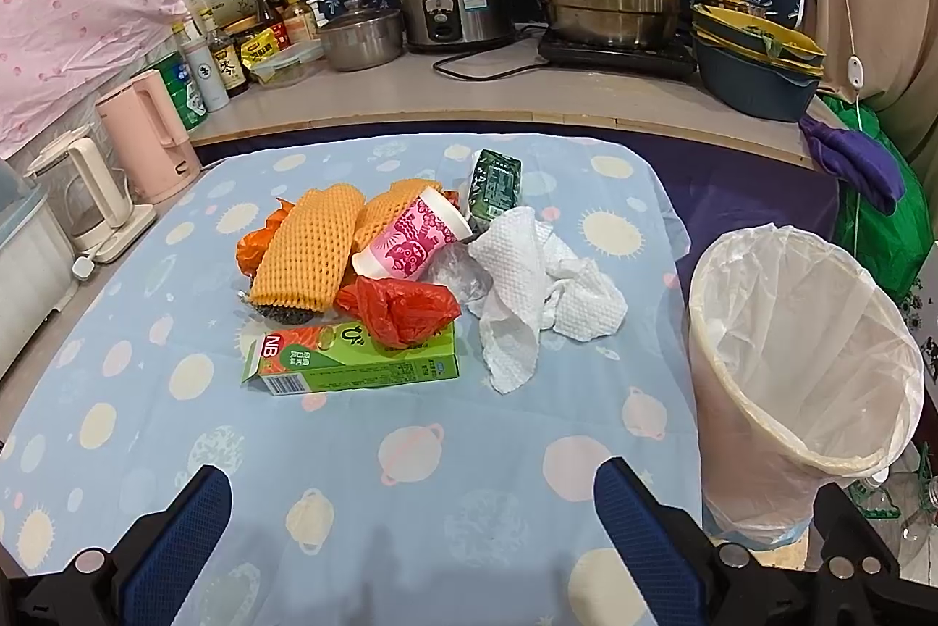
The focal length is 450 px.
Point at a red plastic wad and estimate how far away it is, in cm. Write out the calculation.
Position in the image: (399, 309)
Opposite edges: (393, 349), (400, 279)
Apparent size = sqrt((400 - 393)^2 + (349 - 279)^2) = 70 px
Actual size: about 4.7 cm
Depth = focal length * actual size / apparent size = 450 * 4.7 / 70 = 30.2 cm
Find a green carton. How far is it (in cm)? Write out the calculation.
Position in the image: (350, 360)
Opposite edges: (346, 322), (352, 389)
Apparent size = sqrt((352 - 346)^2 + (389 - 322)^2) = 67 px
Actual size: about 5.0 cm
Depth = focal length * actual size / apparent size = 450 * 5.0 / 67 = 33.6 cm
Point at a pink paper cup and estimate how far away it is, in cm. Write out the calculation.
Position in the image: (411, 236)
Opposite edges: (390, 223), (426, 263)
Apparent size = sqrt((426 - 390)^2 + (263 - 223)^2) = 54 px
Actual size: about 4.1 cm
Depth = focal length * actual size / apparent size = 450 * 4.1 / 54 = 34.2 cm
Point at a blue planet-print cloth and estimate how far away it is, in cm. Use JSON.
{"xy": [334, 480], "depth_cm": 28.3}
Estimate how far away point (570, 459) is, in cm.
26.4
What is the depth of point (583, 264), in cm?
32.4
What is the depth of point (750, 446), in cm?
22.9
